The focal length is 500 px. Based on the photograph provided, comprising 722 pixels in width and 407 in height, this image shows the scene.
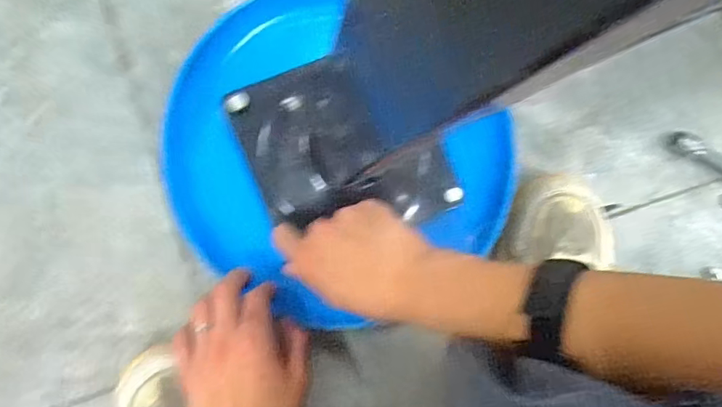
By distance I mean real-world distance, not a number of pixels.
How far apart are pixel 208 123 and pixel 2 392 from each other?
0.270 metres

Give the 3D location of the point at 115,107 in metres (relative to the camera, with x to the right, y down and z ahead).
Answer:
(-0.208, -0.081, 0.424)

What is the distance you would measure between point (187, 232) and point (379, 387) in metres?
0.215

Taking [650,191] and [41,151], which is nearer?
[41,151]

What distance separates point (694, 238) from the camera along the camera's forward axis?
0.495 m

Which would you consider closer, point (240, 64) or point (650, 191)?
point (240, 64)

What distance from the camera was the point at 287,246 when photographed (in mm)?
385

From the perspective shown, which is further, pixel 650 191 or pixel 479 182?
pixel 650 191

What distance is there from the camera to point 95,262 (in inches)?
16.59

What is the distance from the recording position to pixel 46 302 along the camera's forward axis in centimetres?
41.1

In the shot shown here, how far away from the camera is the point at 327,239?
1.188 feet

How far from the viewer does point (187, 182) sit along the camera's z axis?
1.334 ft

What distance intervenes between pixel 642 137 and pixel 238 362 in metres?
0.431

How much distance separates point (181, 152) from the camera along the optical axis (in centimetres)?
40.5

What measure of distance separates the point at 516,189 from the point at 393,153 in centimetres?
11.4

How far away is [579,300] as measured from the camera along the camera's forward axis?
263 millimetres

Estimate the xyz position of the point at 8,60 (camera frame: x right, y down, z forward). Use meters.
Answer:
(-0.294, -0.119, 0.416)

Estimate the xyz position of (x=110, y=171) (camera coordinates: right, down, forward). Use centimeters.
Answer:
(-21.3, -2.7, 42.5)

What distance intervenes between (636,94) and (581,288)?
1.044ft

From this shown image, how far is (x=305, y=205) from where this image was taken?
0.424 m

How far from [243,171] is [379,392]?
22.9 cm
